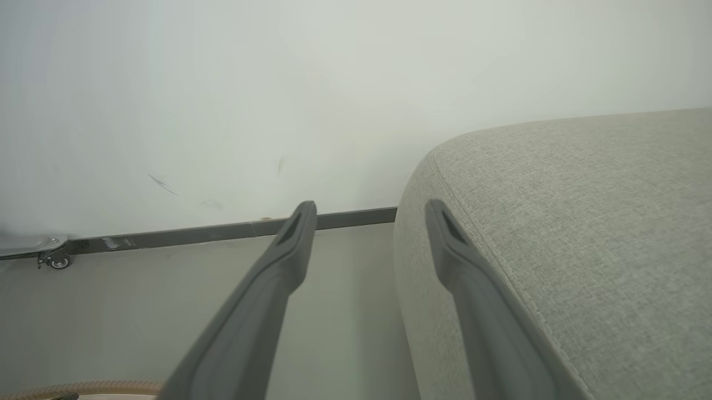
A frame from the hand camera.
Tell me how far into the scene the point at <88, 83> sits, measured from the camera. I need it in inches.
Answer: Roughly 18 inches
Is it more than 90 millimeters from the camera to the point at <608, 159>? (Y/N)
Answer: Y
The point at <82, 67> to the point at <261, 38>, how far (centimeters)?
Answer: Roughly 32 centimeters
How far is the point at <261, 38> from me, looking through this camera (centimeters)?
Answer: Roughly 44 centimeters
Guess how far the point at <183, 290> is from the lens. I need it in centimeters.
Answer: Roughly 57 centimeters
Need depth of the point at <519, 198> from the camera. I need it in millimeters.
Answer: Roughly 188 millimeters
